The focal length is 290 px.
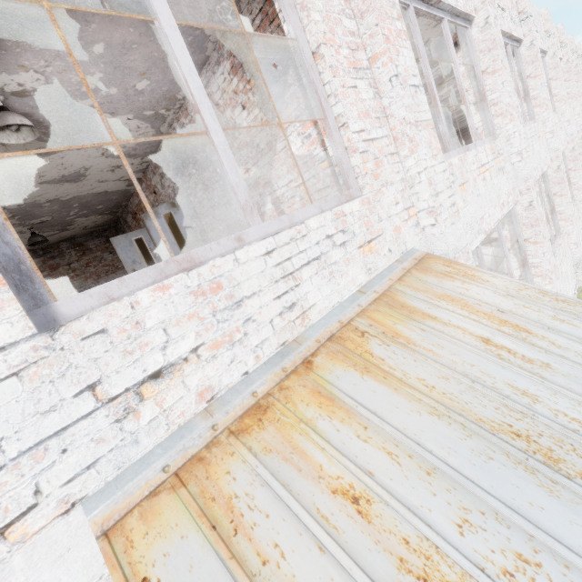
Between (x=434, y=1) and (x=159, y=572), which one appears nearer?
(x=159, y=572)

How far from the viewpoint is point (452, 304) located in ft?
7.45

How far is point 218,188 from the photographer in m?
5.07

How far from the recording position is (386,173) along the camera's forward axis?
291cm

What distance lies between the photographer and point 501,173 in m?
5.41

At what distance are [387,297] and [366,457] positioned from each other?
131 centimetres

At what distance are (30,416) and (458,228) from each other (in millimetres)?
3930

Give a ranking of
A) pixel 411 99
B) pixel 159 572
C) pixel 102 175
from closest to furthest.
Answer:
pixel 159 572, pixel 411 99, pixel 102 175

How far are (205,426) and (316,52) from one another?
3025 mm

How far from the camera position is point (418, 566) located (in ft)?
3.36

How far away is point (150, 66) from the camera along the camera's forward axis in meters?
3.65

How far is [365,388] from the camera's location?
1.64 metres

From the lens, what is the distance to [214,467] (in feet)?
4.26

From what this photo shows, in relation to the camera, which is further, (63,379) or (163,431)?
(163,431)

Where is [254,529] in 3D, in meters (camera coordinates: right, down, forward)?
(-0.14, 0.92, 1.12)

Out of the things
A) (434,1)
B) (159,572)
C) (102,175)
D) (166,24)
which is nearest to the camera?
(159,572)

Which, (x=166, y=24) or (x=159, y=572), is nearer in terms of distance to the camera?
(x=159, y=572)

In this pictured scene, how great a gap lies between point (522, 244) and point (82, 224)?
37.6ft

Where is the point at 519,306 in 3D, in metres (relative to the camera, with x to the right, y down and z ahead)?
(1.76, 0.12, 2.24)

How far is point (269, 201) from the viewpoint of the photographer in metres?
4.32

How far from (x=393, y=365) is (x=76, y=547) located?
5.59ft

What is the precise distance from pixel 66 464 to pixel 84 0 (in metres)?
3.65

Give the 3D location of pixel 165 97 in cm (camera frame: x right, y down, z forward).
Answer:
(-190, -291, 438)
